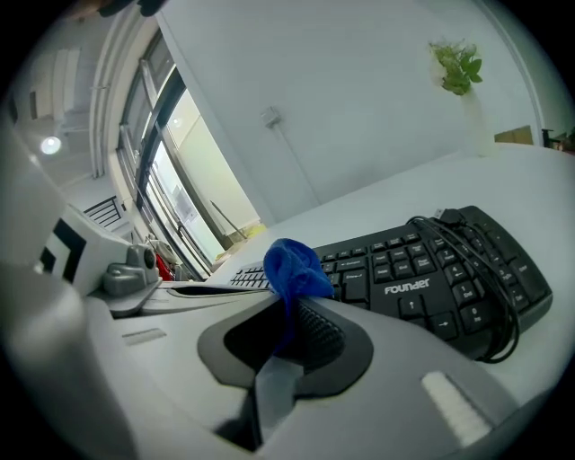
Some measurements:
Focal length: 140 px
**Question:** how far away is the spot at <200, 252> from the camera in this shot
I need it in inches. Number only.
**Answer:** 76.9

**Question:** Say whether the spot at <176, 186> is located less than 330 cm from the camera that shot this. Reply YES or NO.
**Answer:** YES.

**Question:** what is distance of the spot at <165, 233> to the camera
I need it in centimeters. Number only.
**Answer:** 217.3

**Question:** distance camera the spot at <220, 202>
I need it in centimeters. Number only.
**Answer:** 136.9

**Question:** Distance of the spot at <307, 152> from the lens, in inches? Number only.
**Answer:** 23.6

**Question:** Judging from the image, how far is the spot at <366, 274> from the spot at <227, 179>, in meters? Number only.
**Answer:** 1.369

